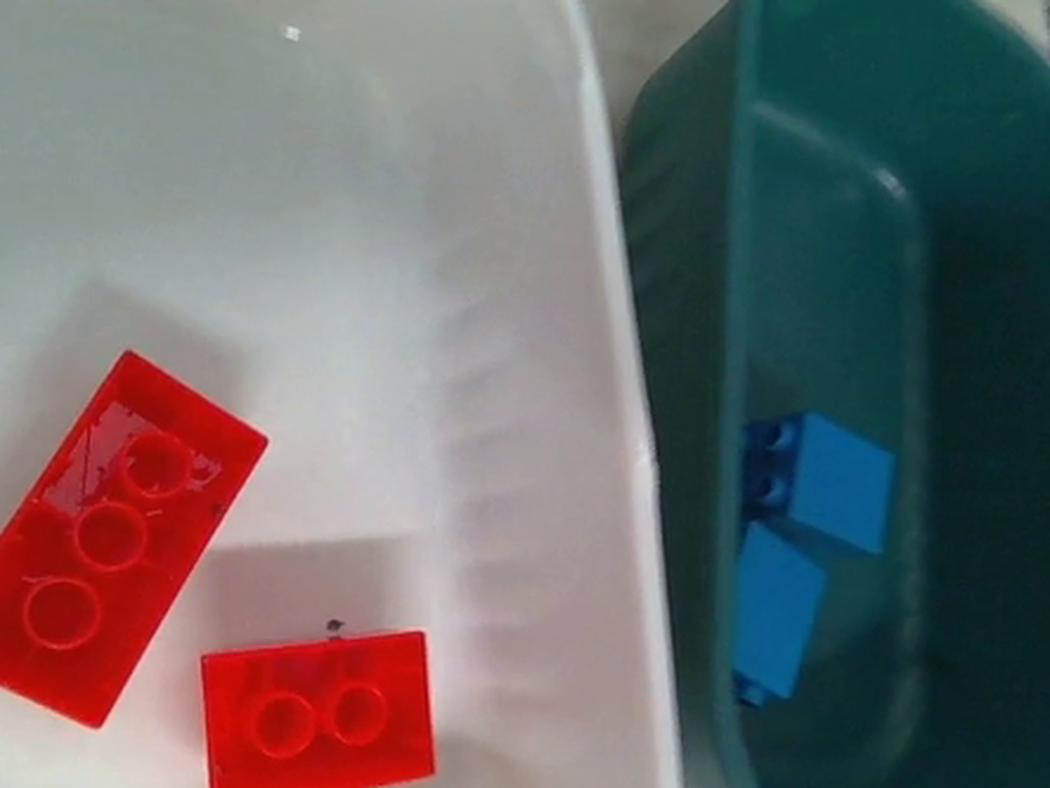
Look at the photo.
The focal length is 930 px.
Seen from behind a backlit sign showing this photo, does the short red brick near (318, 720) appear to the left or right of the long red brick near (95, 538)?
left

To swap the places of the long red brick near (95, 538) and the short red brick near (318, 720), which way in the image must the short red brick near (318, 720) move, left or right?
left

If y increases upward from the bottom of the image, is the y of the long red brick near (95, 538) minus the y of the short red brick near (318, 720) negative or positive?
positive

